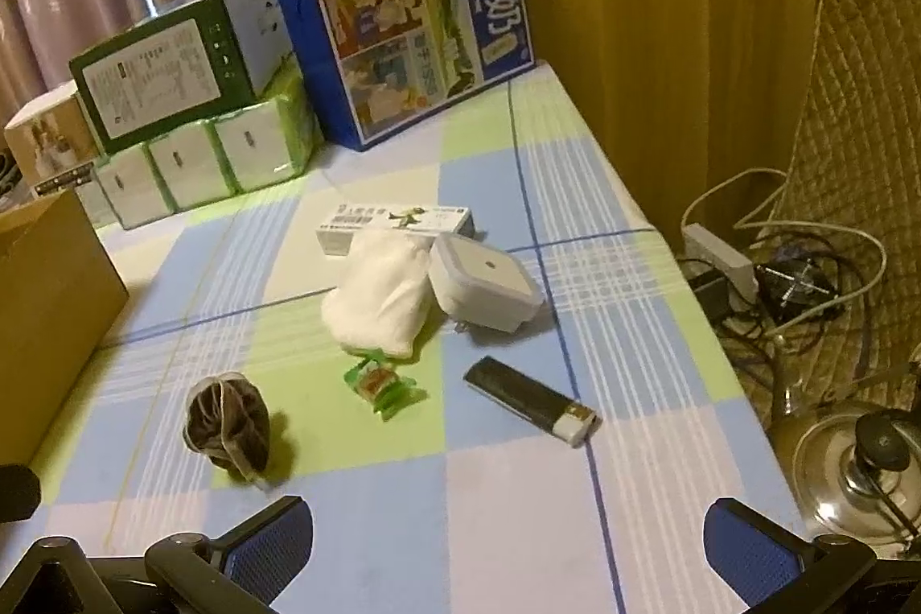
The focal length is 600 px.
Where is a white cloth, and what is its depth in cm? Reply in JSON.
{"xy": [378, 307], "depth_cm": 38.3}
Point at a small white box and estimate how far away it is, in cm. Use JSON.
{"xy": [485, 286], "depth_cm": 35.3}
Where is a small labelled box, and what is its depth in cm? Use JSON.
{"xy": [208, 53], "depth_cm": 50.1}
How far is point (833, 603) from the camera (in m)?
0.07
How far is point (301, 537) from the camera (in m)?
0.11
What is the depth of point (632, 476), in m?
0.30
